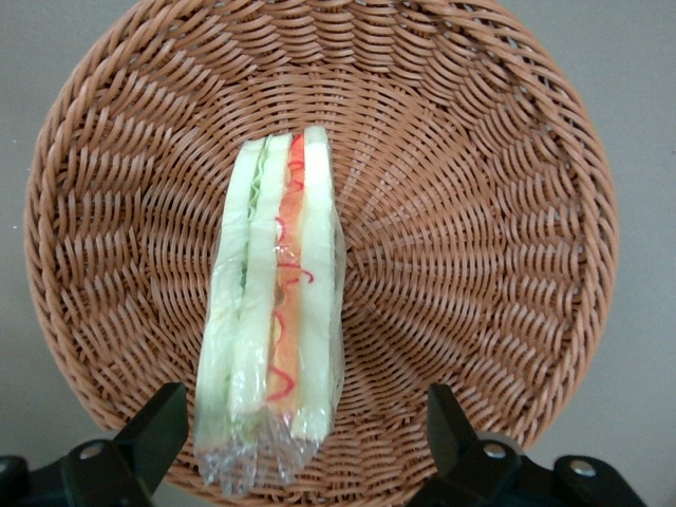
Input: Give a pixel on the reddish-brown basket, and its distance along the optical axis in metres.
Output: (508,255), 0.239 metres
